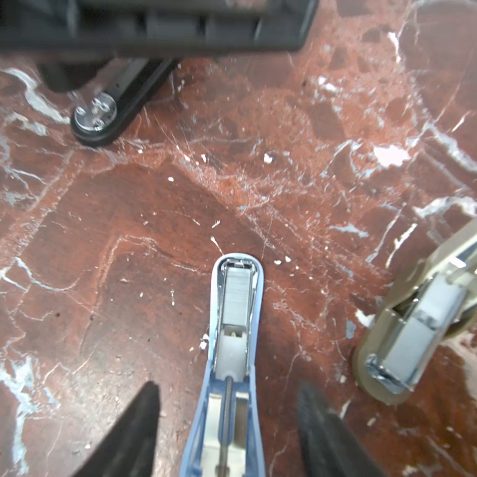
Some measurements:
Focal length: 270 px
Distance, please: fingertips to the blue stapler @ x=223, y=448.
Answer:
It's 2.3 cm.
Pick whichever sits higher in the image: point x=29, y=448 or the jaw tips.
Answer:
The jaw tips are higher in the image.
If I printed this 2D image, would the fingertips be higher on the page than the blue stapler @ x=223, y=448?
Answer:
Yes.
